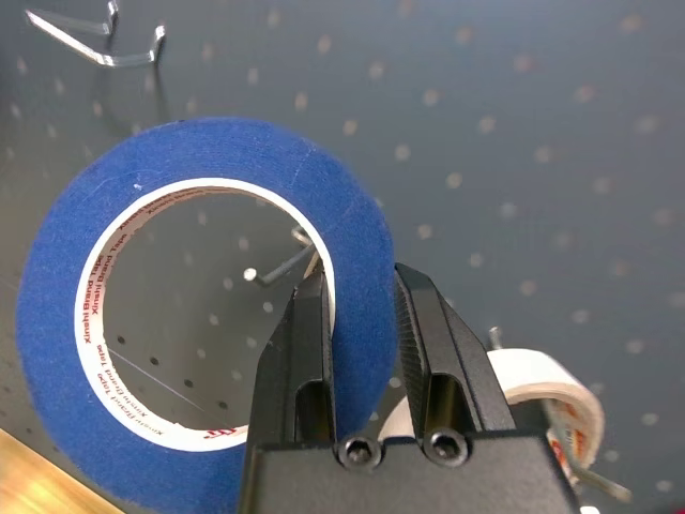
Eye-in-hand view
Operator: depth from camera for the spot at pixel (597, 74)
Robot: 154 millimetres from the camera.
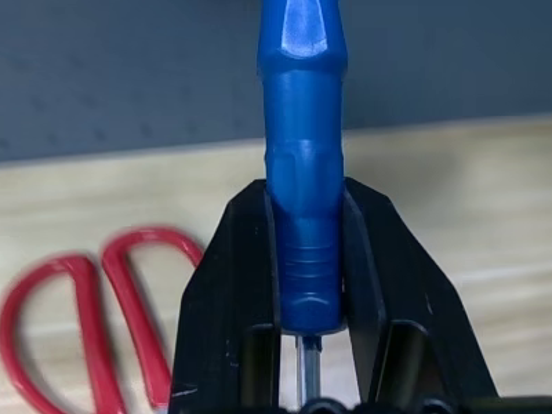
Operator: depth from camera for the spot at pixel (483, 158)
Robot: 301 millimetres from the camera.
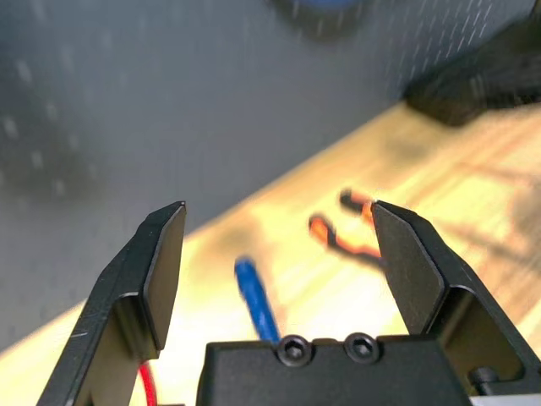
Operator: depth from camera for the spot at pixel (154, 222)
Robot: 104 millimetres from the camera.
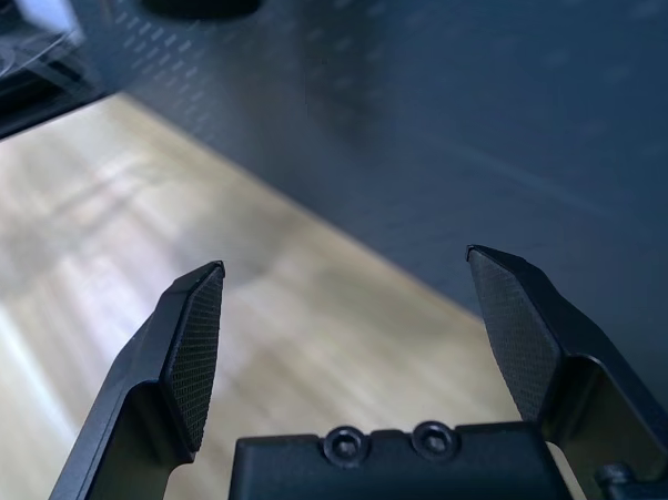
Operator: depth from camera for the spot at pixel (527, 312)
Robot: 94 millimetres from the camera.
